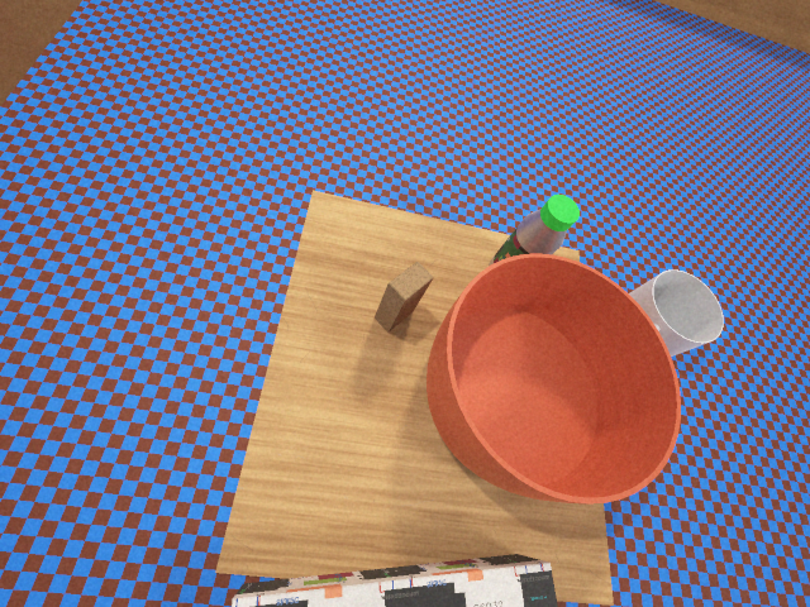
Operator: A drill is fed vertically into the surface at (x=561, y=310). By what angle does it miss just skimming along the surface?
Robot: 9 degrees
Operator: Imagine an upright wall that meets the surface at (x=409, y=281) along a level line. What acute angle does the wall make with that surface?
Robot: 90 degrees
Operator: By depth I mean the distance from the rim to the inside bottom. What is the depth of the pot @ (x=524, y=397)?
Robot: 0.088 meters
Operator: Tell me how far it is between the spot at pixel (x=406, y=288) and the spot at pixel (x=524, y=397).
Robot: 0.162 meters
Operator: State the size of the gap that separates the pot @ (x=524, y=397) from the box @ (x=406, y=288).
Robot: 0.026 meters
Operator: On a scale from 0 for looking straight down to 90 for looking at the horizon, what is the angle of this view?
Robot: 28 degrees
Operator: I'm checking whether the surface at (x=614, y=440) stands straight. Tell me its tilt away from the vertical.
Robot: 9 degrees
